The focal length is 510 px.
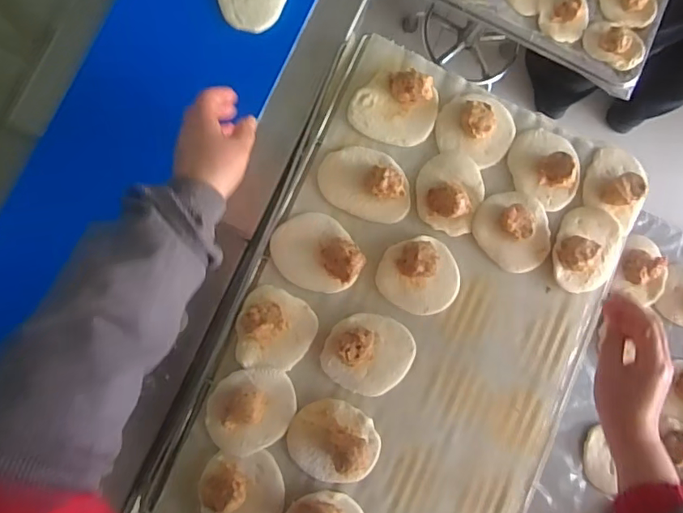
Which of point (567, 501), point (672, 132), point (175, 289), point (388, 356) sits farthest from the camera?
point (672, 132)

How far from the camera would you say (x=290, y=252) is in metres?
0.576

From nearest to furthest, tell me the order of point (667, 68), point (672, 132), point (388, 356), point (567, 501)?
point (388, 356) → point (567, 501) → point (667, 68) → point (672, 132)

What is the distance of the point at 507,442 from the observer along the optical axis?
588 millimetres

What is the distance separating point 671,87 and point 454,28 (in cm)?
59.1

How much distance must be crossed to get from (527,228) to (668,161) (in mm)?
1445

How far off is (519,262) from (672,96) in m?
1.098

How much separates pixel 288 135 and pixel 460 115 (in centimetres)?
20.9

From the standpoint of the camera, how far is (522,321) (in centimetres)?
61.1

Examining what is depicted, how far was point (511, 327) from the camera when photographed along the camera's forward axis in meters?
0.609

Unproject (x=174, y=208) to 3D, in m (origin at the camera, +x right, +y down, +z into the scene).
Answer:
(-0.130, -0.037, 0.399)

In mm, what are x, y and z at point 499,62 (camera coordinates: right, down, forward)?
(440, -539, 1421)

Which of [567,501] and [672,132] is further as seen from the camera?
[672,132]

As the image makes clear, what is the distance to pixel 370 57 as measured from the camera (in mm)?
604

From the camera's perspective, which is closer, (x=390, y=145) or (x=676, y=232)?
(x=390, y=145)

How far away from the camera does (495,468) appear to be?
0.583 metres

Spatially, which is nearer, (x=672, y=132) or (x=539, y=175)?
(x=539, y=175)

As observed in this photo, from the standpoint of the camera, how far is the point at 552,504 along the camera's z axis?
637 mm

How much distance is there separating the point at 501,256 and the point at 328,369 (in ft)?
0.799

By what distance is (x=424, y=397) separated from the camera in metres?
0.582

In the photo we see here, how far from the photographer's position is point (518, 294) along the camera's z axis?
611 millimetres

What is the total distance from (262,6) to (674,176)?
5.427 feet

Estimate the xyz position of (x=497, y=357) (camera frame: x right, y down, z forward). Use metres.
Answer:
(0.184, 0.119, 0.601)
